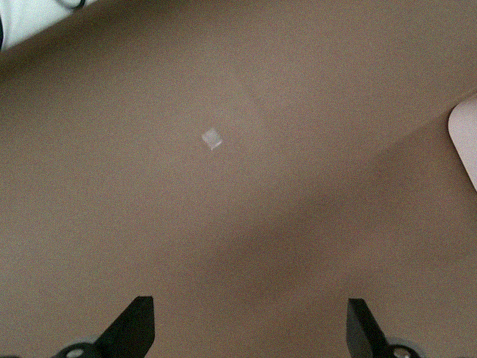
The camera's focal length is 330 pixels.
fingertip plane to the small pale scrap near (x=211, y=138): 40.0 cm.
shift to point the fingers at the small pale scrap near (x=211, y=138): 9.3 cm left, 10.2 cm up.
